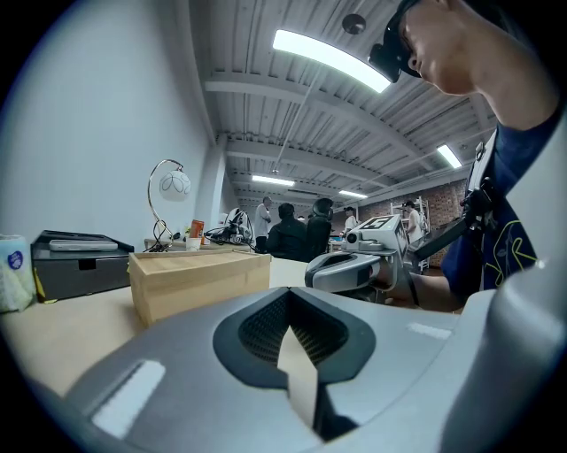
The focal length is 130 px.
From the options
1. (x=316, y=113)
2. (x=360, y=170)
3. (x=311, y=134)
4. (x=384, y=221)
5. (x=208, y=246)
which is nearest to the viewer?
(x=384, y=221)

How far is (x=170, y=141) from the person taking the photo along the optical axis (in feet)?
3.46

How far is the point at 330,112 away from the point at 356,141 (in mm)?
1339

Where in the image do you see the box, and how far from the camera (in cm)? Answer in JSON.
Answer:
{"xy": [200, 278], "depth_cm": 13.8}

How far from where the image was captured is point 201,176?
220.7 centimetres

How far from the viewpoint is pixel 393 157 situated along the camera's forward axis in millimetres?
2847

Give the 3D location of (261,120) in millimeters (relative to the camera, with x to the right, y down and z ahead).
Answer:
(-465, -2102, 2275)

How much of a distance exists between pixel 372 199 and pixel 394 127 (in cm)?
308.0

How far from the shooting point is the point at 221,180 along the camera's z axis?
105.11 inches

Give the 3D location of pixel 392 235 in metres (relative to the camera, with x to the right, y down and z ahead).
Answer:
(0.153, 0.016, 0.160)

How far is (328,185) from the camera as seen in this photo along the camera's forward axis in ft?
15.44

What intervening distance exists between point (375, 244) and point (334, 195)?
16.437ft

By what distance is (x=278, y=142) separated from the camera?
2962 mm

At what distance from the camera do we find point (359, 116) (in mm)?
1678

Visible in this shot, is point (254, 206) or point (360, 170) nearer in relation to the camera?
point (360, 170)

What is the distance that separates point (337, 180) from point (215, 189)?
12.398ft

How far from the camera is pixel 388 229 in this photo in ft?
0.54

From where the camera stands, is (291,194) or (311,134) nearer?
(311,134)
